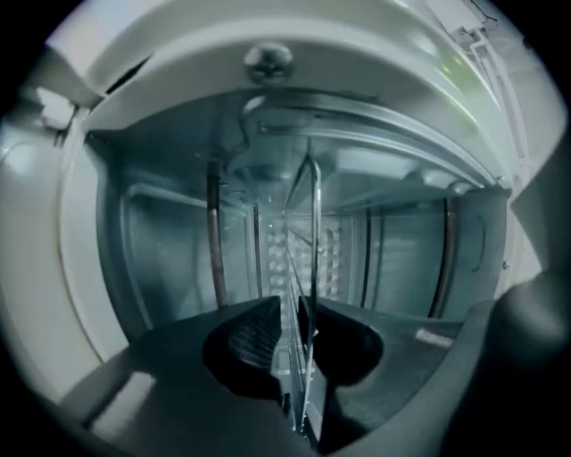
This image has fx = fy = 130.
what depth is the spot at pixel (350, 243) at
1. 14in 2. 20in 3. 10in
3
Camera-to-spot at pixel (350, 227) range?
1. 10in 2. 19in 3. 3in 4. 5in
1
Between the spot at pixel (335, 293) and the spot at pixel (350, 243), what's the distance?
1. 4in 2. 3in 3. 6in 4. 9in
1
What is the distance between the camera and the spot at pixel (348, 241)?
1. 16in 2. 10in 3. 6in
2
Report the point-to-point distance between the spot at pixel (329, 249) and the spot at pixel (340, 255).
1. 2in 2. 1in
2
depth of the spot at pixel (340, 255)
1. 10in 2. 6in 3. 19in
1
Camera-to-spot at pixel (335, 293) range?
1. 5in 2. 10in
2
